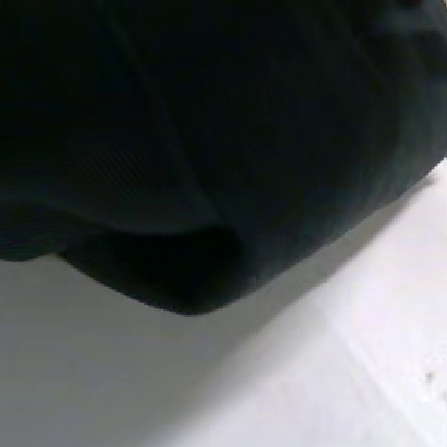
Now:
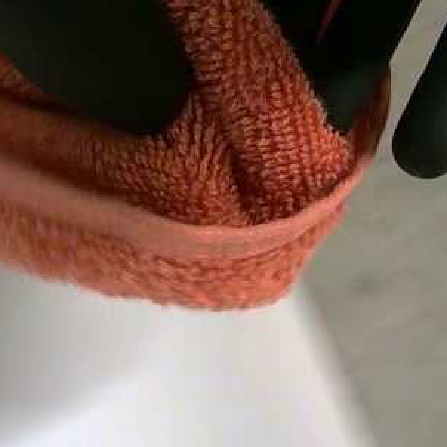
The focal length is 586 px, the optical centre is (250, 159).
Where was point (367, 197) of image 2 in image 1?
out of view
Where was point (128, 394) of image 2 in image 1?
out of view
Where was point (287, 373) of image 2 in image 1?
out of view
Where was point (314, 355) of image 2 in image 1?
out of view
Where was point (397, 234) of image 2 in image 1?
out of view
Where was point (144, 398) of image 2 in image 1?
out of view
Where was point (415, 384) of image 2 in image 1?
out of view
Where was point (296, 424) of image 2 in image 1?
out of view
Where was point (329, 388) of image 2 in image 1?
out of view
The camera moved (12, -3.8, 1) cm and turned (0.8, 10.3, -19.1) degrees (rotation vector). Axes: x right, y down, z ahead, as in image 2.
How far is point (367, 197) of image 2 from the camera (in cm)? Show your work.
Same point in image 1: out of view, so can't triangulate
Depth by eye ≈ 62.2 cm
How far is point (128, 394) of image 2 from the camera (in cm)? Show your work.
Same point in image 1: out of view, so can't triangulate
Depth by eye ≈ 29.5 cm
